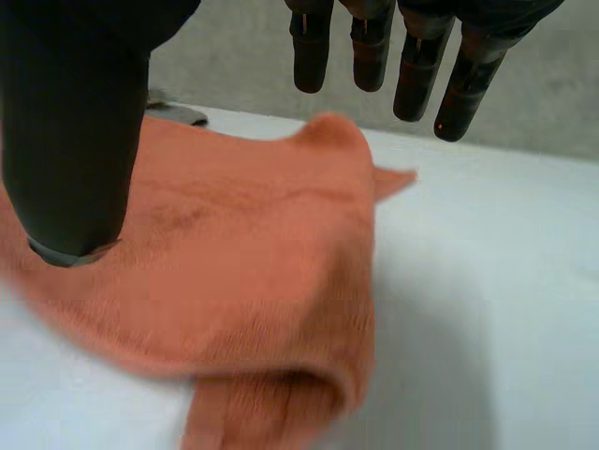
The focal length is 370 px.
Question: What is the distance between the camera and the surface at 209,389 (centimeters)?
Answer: 17.0

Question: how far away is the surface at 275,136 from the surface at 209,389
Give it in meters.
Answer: 0.482

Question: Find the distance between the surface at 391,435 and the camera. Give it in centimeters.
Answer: 15.6

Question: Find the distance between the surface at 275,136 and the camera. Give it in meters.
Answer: 0.600

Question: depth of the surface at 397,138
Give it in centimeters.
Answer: 63.6

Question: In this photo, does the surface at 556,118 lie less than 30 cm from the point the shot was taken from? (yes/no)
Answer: no

